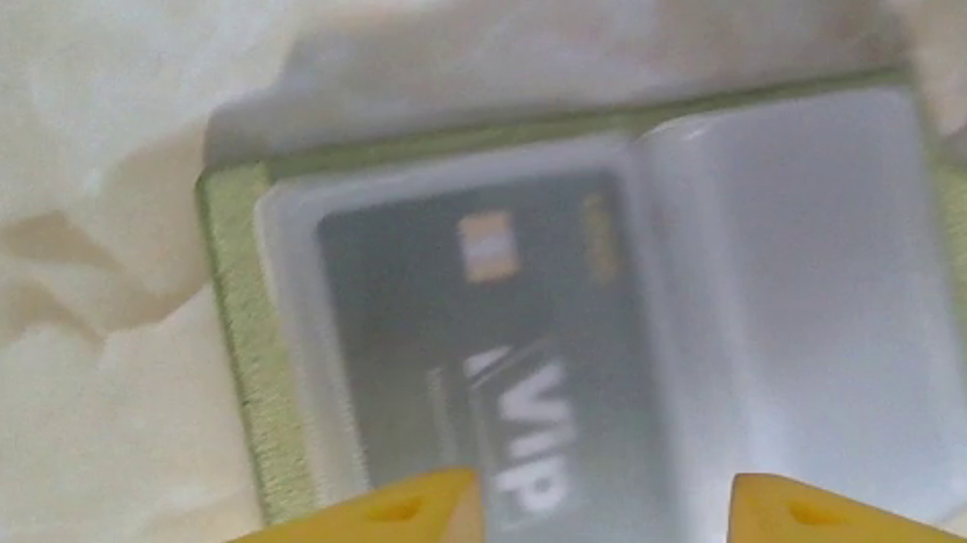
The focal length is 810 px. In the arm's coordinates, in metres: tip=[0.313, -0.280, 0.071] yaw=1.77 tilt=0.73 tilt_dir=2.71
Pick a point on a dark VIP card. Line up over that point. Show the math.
Dark VIP card: pixel (486, 303)
Going straight down, the gripper lands at: (476, 451)
Error right in the image ≈ 0.002 m
Error up in the image ≈ 0.024 m
Image right, in the arm's axes = (cos(yaw), sin(yaw)) = (cos(1.77), sin(1.77)) = (-0.198, 0.980)
Image up, in the arm's axes = (-sin(yaw), cos(yaw)) = (-0.980, -0.198)
Move = error right × image right + error up × image up = 0.002 × (-0.198, 0.980) + 0.024 × (-0.980, -0.198) = (-0.024, -0.003) m
Target = tip + move = (0.313, -0.280) + (-0.024, -0.003) = (0.289, -0.283) m
Distance to move = √((-0.024)² + (-0.003)²) = 0.024 m
Lined up before the move (within 0.02 m)? 0.024 ≥ 0.02, so no
